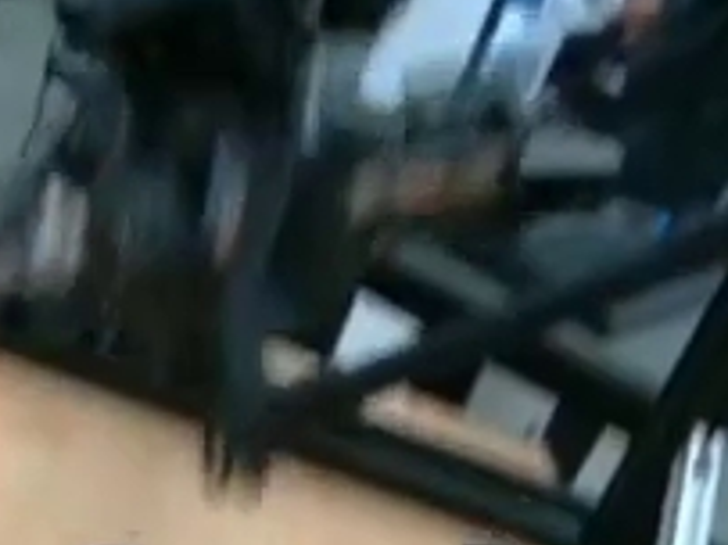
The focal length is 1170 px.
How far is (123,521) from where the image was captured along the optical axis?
1.774 feet

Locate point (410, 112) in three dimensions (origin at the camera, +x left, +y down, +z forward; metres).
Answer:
(-0.013, -0.047, 0.367)

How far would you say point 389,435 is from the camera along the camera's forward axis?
719 mm

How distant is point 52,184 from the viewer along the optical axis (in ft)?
1.24

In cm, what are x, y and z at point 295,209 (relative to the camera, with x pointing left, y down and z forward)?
(2.2, -1.9, 36.0)

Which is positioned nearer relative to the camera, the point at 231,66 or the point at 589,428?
the point at 231,66

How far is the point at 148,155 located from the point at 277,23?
0.06 meters

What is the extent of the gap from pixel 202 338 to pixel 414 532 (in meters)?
0.36

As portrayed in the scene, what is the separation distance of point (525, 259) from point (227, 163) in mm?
610

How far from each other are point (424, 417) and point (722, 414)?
198 mm

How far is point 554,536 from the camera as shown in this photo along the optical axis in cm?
70.0

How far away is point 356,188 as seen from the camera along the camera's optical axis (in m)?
0.37

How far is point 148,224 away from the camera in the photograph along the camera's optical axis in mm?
353

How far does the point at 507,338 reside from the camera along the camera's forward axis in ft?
2.20

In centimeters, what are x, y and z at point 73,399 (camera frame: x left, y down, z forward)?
(16.3, 7.1, 63.4)

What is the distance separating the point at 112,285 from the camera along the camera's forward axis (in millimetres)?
354

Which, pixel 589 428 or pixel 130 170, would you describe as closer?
pixel 130 170

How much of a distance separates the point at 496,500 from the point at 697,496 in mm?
112

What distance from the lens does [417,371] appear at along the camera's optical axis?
68.0 centimetres
